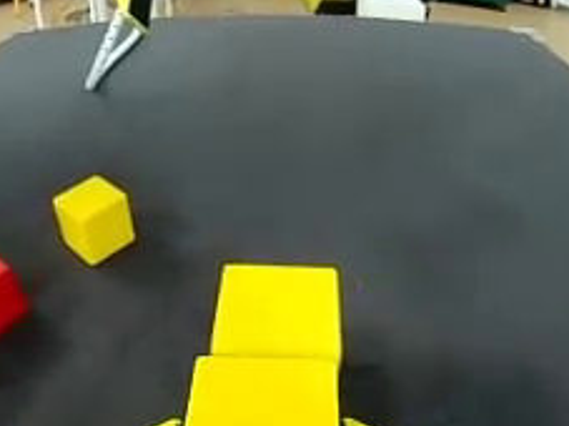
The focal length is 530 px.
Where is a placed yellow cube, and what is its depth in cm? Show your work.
Pixel: (276, 309)
Edges: (216, 308), (338, 315)
Size in pixels = sqrt((338 - 216)^2 + (315 - 308)^2) = 122 px
Real size: about 3.0 cm
Depth = focal length * real size / size in pixels = 530 * 3.0 / 122 = 13.0 cm
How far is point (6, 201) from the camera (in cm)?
31.4
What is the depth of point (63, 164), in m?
0.346
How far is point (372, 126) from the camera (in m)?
0.384
